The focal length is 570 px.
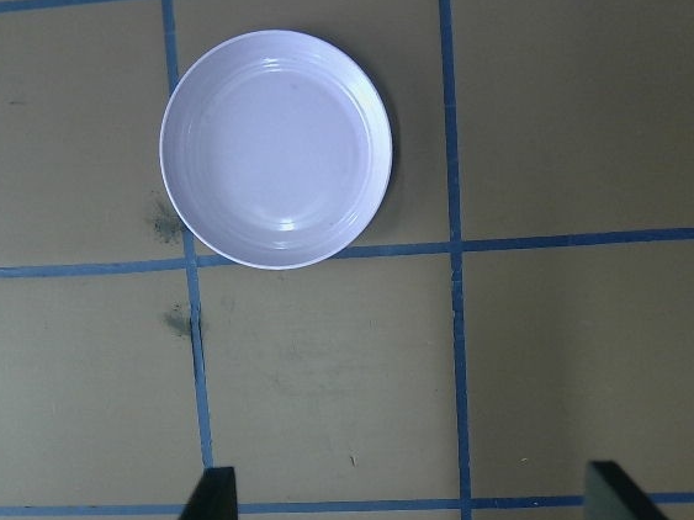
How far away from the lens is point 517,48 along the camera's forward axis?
479mm

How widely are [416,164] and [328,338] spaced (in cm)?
17.4

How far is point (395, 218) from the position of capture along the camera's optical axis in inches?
19.80

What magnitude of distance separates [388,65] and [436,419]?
0.317 m

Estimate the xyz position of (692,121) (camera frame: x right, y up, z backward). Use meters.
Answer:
(0.290, 0.117, -0.470)

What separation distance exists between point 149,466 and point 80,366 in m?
0.116

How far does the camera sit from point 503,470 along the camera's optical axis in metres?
0.514

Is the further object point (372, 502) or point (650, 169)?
point (372, 502)

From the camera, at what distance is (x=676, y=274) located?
0.482 meters

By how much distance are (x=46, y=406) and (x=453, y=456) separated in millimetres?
390

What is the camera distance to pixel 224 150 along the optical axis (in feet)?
1.668

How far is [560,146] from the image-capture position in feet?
1.583

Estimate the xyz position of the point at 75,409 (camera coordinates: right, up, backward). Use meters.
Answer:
(-0.259, -0.143, -0.551)

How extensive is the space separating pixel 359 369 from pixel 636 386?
0.810 feet

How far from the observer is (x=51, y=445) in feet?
1.828

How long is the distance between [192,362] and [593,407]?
1.204 feet

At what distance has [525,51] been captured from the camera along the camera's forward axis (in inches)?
18.84

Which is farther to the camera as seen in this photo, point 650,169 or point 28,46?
point 28,46

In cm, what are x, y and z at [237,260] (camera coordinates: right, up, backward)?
(-9.4, -0.1, -49.4)

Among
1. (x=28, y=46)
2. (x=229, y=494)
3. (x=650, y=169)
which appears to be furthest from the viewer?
(x=28, y=46)

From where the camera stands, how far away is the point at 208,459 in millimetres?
542

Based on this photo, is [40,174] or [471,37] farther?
[40,174]

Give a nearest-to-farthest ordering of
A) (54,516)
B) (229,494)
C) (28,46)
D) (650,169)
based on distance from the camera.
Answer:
(229,494) < (650,169) < (28,46) < (54,516)
